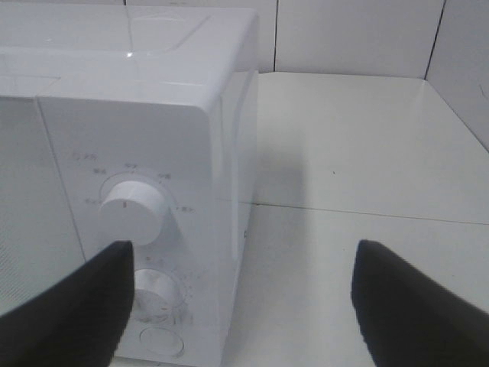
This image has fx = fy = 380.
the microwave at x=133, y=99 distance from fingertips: 0.121 meters
